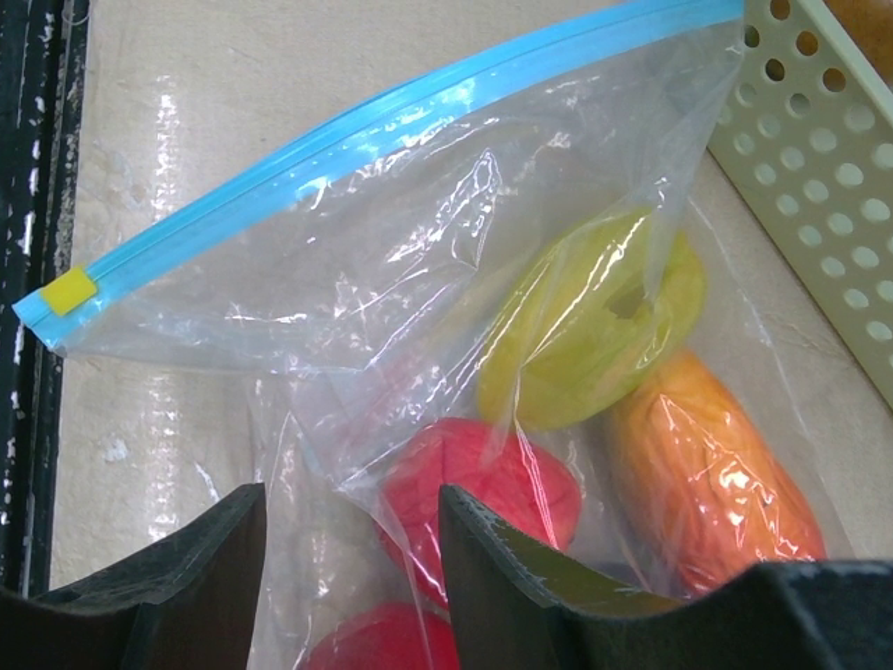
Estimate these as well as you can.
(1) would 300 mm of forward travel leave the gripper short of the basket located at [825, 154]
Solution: no
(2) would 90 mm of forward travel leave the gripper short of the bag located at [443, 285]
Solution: no
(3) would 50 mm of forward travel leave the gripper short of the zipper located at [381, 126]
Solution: yes
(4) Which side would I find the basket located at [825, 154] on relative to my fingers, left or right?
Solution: right
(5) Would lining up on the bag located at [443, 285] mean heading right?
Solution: yes
